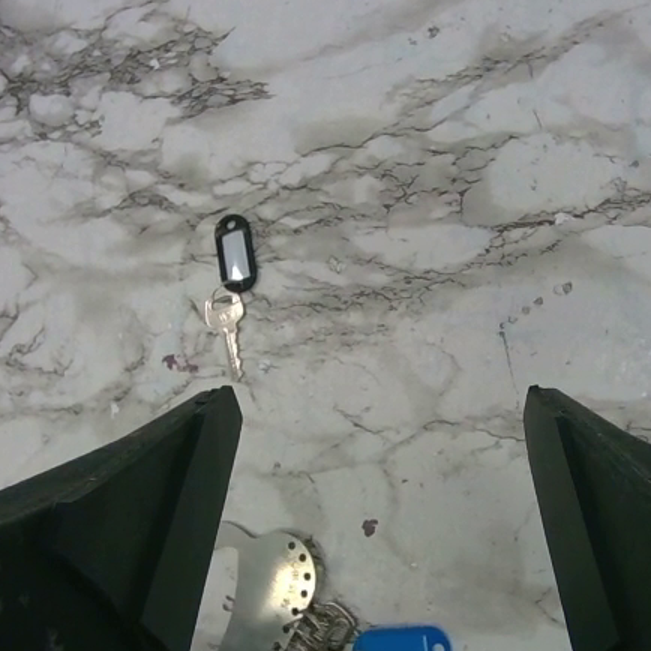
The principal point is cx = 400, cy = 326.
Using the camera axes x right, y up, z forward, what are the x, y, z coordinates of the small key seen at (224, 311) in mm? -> (-102, 9, 341)
